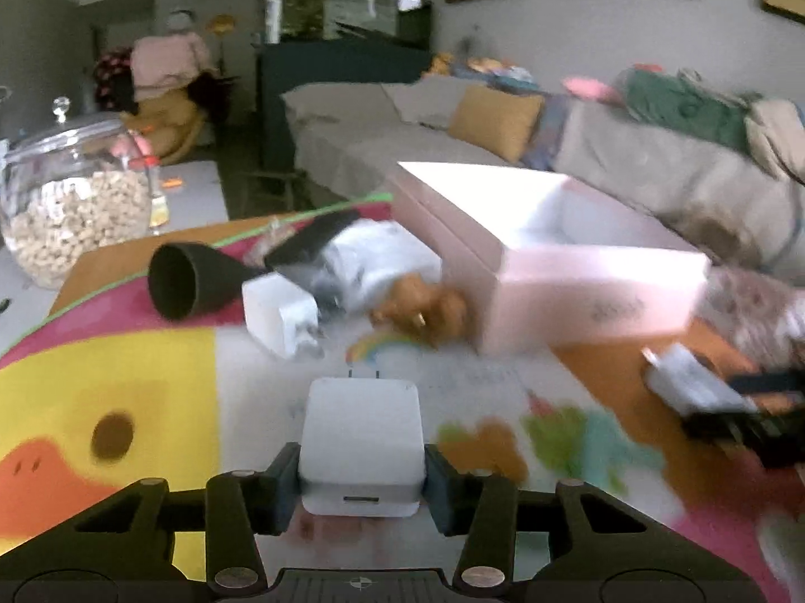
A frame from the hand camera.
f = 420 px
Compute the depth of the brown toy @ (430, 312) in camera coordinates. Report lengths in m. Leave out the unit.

0.239

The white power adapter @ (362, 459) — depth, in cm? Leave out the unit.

12.8

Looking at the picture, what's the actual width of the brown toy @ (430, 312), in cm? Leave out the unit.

3.3

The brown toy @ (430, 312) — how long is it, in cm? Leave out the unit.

5.0

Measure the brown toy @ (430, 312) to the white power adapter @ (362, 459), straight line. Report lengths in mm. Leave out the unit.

131

